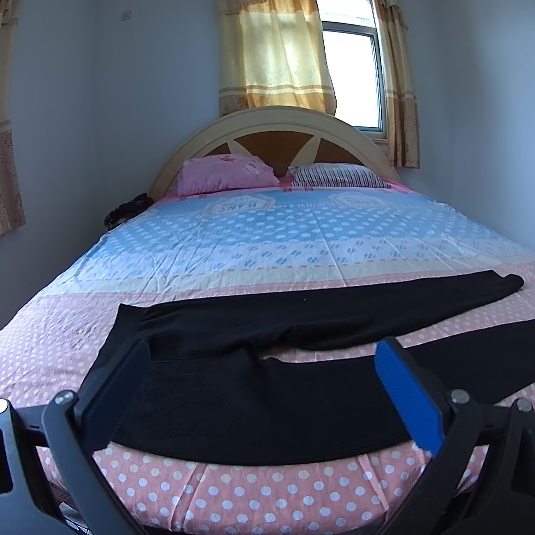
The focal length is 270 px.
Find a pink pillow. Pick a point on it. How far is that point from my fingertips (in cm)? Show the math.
Where the fingertips would meet: at (259, 332), depth ~ 13.1 cm
Pink pillow: at (215, 172), depth ~ 149.3 cm
Ahead = object depth - fingertip depth = 149.3 - 13.1 = 136.2 cm
Right of the fingertips ~ -25.7 cm
Down from the fingertips ~ -55.3 cm
Distance = sqrt(ahead**2 + right**2 + down**2) = sqrt(136.2**2 + (-25.7)**2 + (-55.3)**2) = 149.2 cm
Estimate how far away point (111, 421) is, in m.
0.070
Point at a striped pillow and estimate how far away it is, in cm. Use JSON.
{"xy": [324, 172], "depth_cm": 162.7}
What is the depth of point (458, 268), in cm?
54.1
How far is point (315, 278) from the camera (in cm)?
56.0
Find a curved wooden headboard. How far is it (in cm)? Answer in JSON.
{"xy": [286, 137], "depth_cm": 178.8}
